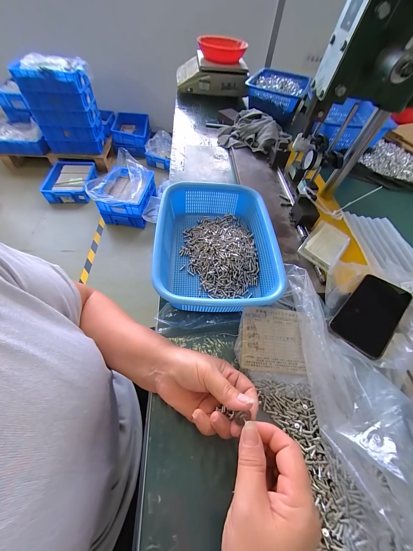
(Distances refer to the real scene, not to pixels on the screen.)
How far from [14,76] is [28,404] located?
8.371 feet

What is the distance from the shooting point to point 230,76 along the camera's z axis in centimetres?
87.2

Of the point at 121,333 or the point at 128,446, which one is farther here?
the point at 128,446

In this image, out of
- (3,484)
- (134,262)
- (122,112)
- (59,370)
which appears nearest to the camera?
(3,484)

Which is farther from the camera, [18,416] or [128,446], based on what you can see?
[128,446]

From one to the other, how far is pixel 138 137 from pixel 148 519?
243.9cm

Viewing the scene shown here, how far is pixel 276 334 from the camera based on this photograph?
306 mm

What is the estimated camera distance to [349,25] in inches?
11.68

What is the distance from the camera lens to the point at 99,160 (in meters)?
1.862

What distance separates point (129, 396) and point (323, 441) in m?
0.311

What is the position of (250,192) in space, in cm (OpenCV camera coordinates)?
(9.4, -17.8, 44.3)

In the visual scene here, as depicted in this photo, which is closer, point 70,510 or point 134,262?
point 70,510

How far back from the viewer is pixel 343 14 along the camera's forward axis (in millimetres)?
305

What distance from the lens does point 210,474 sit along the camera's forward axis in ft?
0.782

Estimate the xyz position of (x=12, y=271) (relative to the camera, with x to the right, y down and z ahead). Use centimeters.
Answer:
(-19.0, -0.4, 20.2)

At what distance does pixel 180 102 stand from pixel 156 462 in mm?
1182

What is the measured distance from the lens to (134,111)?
2.010 metres

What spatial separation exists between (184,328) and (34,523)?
8.63 inches

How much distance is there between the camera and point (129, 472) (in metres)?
0.329

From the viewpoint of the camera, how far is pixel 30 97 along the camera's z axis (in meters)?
1.633

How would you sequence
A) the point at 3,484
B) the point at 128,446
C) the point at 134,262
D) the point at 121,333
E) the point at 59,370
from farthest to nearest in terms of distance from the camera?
the point at 134,262 > the point at 128,446 > the point at 121,333 > the point at 59,370 > the point at 3,484

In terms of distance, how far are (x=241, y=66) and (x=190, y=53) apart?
0.284 meters

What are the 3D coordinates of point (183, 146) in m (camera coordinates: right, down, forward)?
(-0.078, -0.433, 0.691)
